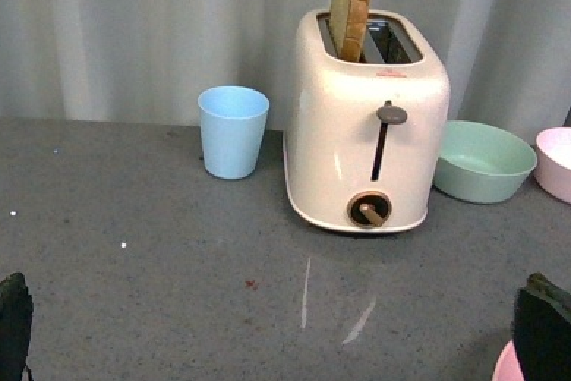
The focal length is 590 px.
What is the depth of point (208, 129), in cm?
63.1
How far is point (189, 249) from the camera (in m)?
0.551
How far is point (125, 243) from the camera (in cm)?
55.4
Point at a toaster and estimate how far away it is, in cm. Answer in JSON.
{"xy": [362, 138], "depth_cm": 50.6}
